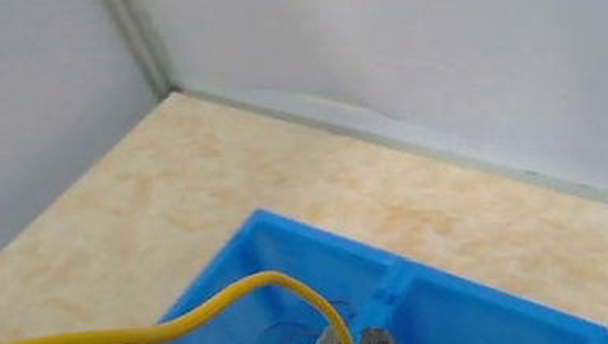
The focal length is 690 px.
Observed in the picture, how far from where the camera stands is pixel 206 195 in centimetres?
80.3

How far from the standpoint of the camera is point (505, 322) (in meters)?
0.460

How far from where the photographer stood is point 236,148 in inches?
33.53

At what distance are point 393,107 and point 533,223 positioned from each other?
0.729 feet

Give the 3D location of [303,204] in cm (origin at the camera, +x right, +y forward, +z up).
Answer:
(0.1, 74.8, -3.6)

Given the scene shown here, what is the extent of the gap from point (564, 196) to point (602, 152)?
55 millimetres

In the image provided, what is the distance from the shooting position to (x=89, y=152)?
3.138ft

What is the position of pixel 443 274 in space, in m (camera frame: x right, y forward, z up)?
(0.101, 0.486, -0.074)

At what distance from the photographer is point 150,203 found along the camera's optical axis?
82.0 centimetres

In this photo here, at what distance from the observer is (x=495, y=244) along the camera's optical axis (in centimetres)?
63.6

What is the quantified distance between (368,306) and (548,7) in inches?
11.86

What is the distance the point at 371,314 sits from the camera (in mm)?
478

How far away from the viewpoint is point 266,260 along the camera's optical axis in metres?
0.594

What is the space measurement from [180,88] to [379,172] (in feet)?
1.248

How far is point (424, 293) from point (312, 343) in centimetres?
14.6

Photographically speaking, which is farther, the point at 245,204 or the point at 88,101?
the point at 88,101

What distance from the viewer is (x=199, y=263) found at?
725mm

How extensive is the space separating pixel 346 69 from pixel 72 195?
1.206 ft

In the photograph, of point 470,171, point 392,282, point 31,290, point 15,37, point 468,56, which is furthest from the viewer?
point 15,37

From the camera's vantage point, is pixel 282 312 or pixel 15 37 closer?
pixel 282 312

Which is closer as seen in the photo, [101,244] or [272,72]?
[101,244]

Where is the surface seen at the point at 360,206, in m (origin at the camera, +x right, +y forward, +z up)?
(0.060, 0.721, -0.037)

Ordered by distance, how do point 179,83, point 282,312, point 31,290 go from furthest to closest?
point 179,83 > point 31,290 > point 282,312
